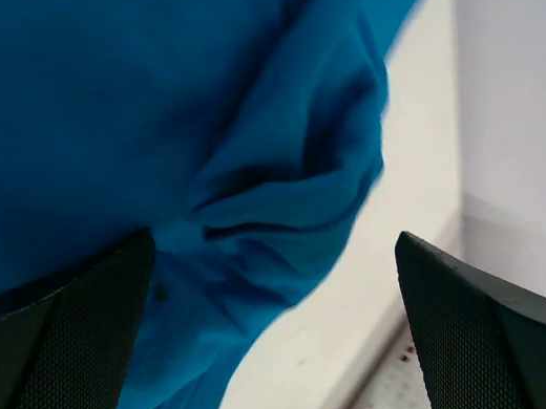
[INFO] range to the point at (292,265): 17.7 cm
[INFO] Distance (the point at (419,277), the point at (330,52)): 9.5 cm
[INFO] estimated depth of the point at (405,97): 25.4 cm
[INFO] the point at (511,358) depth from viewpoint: 7.6 cm
